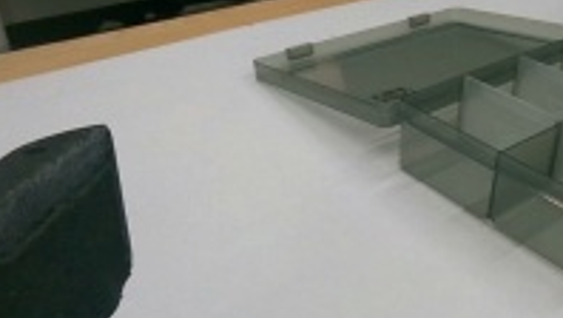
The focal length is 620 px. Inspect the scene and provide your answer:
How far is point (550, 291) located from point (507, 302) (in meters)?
0.021

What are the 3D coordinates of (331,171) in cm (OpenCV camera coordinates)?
(2.7, 0.7, 32.4)

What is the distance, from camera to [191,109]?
1.273 ft

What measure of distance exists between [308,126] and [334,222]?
0.303 ft

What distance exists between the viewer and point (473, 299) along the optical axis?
0.240m

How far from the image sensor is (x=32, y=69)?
19.16 inches

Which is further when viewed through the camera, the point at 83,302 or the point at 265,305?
the point at 265,305

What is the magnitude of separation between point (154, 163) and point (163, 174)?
0.012 metres

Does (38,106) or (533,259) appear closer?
(533,259)

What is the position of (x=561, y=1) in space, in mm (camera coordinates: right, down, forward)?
(268, -153, 562)

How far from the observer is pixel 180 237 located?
11.19 inches

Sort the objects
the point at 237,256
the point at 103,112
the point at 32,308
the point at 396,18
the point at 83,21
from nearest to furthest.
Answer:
1. the point at 32,308
2. the point at 237,256
3. the point at 103,112
4. the point at 396,18
5. the point at 83,21

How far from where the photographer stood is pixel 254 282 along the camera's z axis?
25.7 cm

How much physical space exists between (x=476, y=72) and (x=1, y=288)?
0.304 metres

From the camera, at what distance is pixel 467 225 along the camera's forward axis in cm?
28.1

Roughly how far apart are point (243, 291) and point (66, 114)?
0.189 m

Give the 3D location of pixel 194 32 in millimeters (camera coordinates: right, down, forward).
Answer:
(-71, -108, 548)

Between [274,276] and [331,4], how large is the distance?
413 mm

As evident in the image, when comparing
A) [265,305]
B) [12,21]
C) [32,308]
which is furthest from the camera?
[12,21]

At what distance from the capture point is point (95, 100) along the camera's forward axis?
0.400m

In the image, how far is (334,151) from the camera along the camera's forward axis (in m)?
0.343

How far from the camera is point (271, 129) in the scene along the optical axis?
1.198 feet

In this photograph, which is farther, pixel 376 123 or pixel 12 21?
pixel 12 21
